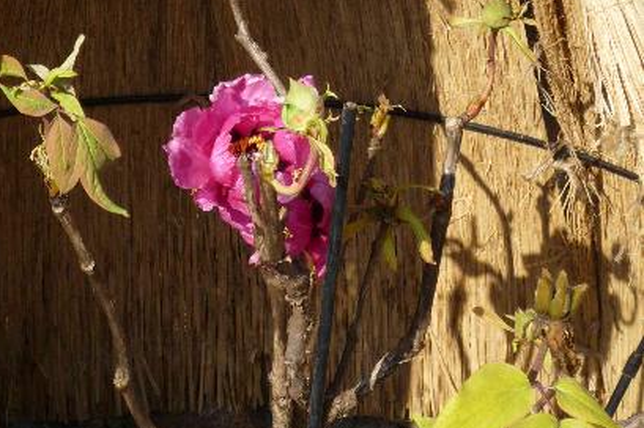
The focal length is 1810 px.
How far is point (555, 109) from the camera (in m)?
1.634
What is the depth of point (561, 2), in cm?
162.1
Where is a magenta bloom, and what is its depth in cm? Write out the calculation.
Pixel: (236, 137)
Opposite edges: (199, 107), (326, 257)
Apparent span = sqrt((326 - 199)^2 + (257 - 107)^2) = 197 px
True span ≈ 14.8 cm
Depth = focal length * true span / apparent span = 1810 * 14.8 / 197 = 136.0 cm
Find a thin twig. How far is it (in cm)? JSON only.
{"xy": [247, 36], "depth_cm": 144.5}
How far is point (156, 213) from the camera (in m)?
1.774
